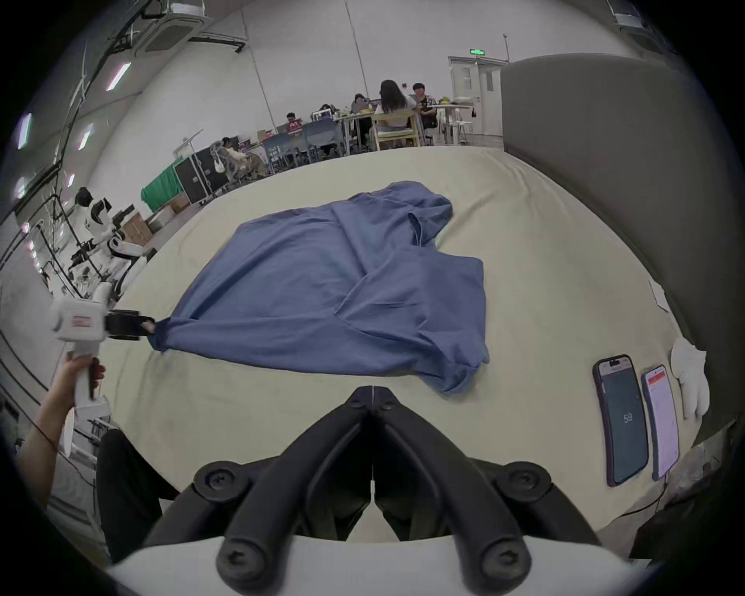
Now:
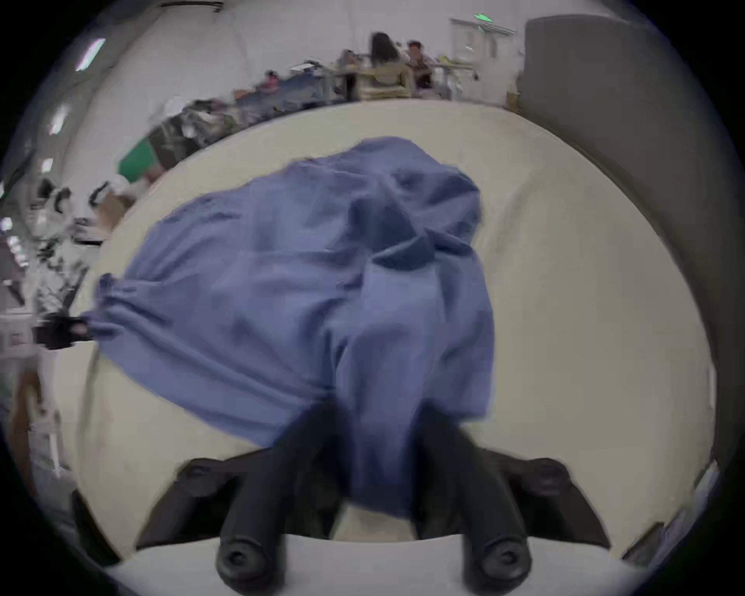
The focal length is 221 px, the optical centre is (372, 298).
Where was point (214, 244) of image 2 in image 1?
[308, 228]
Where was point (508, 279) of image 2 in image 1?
[462, 234]
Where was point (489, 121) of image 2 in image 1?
[472, 160]
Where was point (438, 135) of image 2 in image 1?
[435, 174]
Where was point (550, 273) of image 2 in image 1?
[484, 232]
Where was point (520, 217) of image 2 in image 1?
[473, 213]
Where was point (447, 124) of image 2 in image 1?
[442, 165]
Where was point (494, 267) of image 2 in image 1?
[457, 231]
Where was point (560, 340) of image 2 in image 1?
[486, 251]
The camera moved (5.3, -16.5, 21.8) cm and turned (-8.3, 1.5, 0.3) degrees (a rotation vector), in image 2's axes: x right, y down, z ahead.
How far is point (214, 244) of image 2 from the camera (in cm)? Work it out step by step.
In image 1: (308, 228)
Lens distortion: too large to triangulate
Estimated depth ≈ 25.6 cm
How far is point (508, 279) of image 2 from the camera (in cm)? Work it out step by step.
In image 1: (462, 234)
Lens distortion: too large to triangulate
Estimated depth ≈ 15.8 cm
